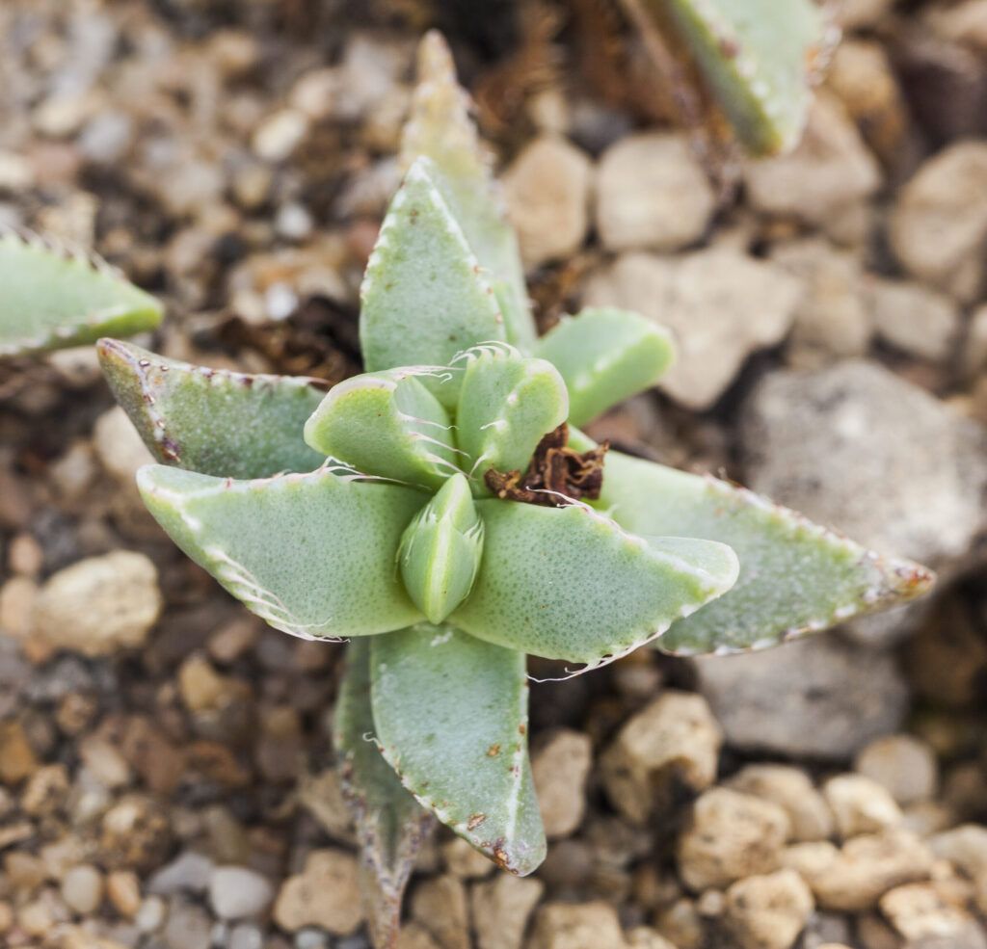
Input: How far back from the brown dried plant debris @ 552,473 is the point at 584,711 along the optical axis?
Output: 21 millimetres
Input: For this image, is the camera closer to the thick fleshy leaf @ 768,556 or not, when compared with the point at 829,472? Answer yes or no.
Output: yes
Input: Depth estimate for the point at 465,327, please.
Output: 114 millimetres
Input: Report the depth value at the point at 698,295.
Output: 155 millimetres
